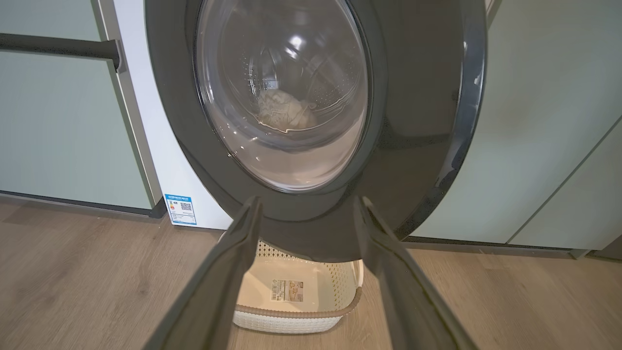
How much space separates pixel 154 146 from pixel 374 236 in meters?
0.580

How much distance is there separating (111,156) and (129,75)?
21.2 centimetres

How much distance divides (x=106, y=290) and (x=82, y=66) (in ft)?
1.625

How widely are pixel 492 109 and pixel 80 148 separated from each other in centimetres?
89.9

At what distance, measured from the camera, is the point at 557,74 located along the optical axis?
17.17 inches

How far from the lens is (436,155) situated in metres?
0.195

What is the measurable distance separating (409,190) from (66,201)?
2.927 ft

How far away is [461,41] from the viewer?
0.526ft

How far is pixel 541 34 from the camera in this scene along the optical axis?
0.394 meters

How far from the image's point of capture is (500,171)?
576 millimetres

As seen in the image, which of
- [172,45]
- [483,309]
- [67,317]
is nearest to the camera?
[172,45]

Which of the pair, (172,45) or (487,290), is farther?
(487,290)

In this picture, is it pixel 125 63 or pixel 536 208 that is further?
pixel 536 208

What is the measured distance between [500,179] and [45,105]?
1047mm

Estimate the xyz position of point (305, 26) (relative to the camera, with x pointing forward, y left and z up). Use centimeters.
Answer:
(40.5, 0.9, 24.5)

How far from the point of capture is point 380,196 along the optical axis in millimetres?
250

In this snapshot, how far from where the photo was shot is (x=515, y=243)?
75.5 cm

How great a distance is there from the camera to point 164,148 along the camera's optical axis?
527 millimetres

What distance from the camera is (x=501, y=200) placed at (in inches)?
25.00

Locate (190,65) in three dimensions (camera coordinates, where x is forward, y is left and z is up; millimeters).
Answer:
(411, 210, 183)

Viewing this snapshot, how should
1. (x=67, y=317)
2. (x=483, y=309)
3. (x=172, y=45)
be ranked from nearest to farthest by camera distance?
(x=172, y=45)
(x=67, y=317)
(x=483, y=309)

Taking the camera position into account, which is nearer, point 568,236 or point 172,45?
point 172,45

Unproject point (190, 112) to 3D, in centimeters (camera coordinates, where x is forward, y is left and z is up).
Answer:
(43.7, 22.1, 10.7)
